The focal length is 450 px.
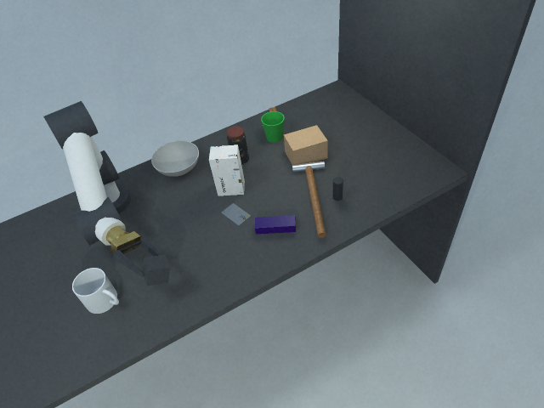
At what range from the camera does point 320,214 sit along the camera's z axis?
4.527 feet

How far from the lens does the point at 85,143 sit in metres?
1.251

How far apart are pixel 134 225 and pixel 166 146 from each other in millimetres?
340

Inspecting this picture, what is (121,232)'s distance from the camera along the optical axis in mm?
1220

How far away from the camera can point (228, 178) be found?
1442mm

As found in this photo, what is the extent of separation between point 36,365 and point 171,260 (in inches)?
17.32

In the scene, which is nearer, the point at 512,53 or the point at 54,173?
the point at 512,53

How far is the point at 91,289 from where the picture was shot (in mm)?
1279

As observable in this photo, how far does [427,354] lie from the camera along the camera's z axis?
1747mm

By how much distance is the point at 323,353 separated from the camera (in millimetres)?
1785

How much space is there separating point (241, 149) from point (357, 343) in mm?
912

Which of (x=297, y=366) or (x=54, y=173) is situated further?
(x=54, y=173)

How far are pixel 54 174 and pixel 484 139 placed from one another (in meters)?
2.340

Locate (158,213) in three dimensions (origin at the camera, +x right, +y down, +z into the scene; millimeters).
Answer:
(-376, 32, 1474)

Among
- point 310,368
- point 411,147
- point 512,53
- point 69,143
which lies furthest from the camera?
point 310,368

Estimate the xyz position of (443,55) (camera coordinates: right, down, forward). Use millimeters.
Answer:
(515, -447, 1349)

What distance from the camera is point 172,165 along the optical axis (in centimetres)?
162.5
